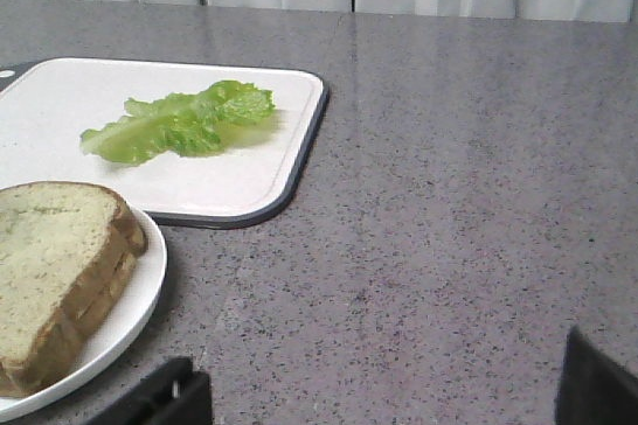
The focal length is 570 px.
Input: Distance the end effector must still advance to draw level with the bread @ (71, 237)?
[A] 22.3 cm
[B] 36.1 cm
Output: A
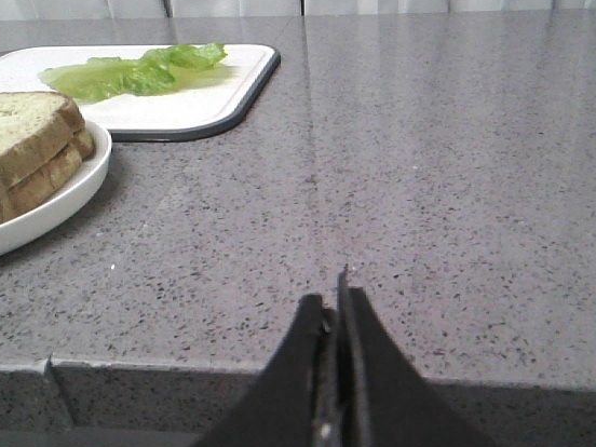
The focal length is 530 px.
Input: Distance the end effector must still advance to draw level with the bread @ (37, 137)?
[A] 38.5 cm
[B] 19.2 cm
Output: B
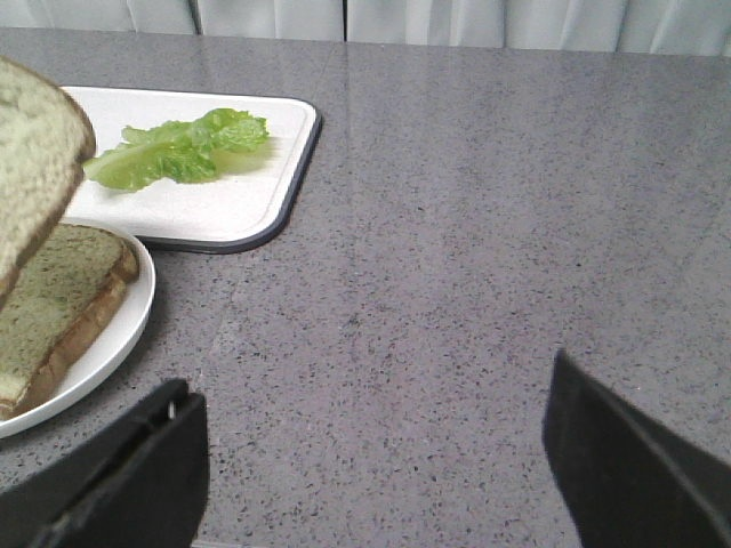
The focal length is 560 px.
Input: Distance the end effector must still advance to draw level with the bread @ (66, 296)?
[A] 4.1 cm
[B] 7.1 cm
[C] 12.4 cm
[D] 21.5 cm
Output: D
